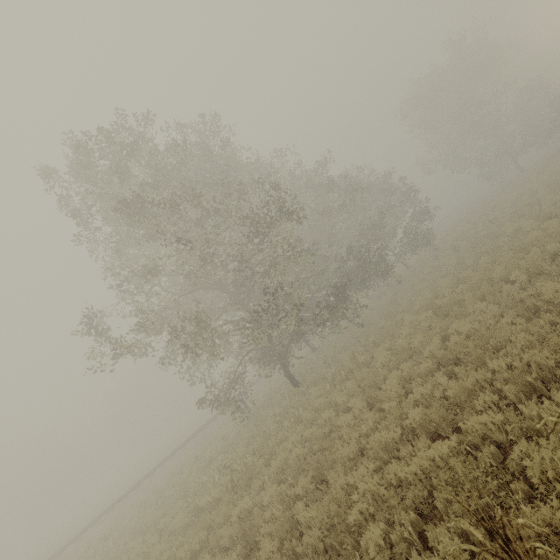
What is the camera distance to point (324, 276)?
66.8 feet

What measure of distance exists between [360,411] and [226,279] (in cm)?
1032

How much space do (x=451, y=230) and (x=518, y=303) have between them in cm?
2744

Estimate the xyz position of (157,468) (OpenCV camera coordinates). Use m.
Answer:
(-10.60, 16.26, 24.14)

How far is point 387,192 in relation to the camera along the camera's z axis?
25.6 m

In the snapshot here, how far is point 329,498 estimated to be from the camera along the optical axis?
18.8ft

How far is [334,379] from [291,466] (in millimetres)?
5869

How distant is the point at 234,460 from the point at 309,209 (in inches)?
701

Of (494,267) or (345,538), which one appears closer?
(345,538)

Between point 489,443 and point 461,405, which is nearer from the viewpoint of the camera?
point 489,443

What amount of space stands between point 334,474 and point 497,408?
3886 mm

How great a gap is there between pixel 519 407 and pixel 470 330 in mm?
3531

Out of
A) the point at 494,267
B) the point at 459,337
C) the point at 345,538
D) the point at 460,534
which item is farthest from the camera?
the point at 494,267

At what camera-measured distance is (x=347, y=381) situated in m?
12.3

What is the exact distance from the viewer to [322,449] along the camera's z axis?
8258mm

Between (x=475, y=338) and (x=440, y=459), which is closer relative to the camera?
(x=440, y=459)

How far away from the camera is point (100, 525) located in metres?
20.7

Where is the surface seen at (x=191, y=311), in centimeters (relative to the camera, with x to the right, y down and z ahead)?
(-434, 152, 1369)

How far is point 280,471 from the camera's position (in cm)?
909

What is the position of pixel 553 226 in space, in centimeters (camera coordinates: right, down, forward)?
(1094, -215, 1120)

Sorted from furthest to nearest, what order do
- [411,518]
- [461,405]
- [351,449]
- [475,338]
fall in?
[475,338] → [351,449] → [461,405] → [411,518]
